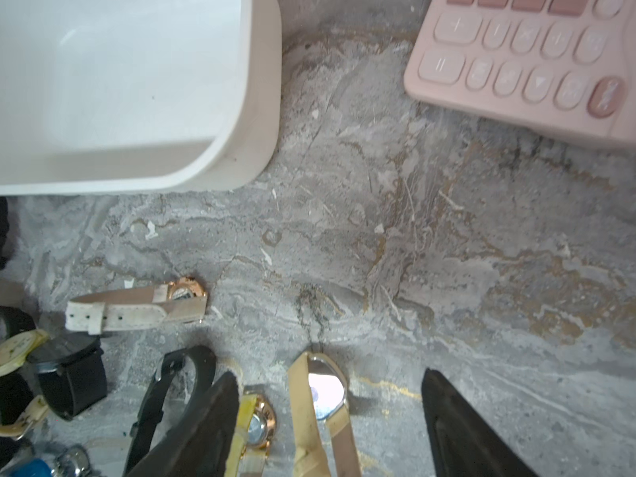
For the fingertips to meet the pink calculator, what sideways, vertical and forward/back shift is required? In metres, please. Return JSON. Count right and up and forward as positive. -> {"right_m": 0.128, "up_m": 0.095, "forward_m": 0.084}
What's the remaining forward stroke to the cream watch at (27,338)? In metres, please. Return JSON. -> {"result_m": 0.093}
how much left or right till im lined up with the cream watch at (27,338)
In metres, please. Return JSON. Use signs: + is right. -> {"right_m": -0.250}
